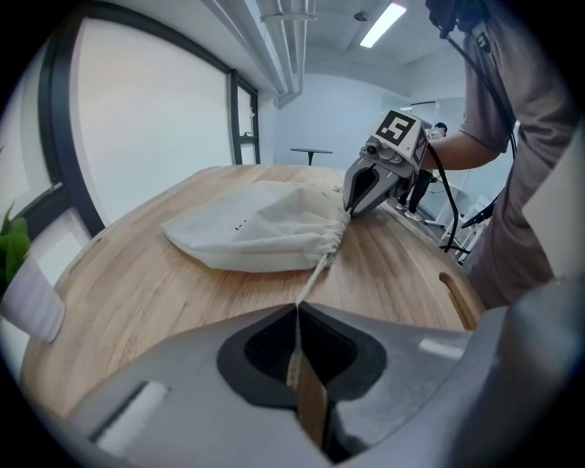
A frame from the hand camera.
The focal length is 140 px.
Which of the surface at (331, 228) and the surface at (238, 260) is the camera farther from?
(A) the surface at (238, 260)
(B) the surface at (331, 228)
(B) the surface at (331, 228)
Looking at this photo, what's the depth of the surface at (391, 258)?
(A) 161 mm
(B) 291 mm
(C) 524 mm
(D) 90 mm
(A) 161 mm
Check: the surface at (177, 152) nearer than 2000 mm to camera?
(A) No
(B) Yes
(B) Yes
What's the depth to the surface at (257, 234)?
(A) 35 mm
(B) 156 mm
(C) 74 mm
(B) 156 mm
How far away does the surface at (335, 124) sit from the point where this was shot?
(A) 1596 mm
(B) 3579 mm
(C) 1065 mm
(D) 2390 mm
(D) 2390 mm
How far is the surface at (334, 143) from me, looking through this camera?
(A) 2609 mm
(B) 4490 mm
(A) 2609 mm
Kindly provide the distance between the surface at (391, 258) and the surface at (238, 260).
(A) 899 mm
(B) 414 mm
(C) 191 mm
(C) 191 mm
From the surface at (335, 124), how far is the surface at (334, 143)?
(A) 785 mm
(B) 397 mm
(B) 397 mm
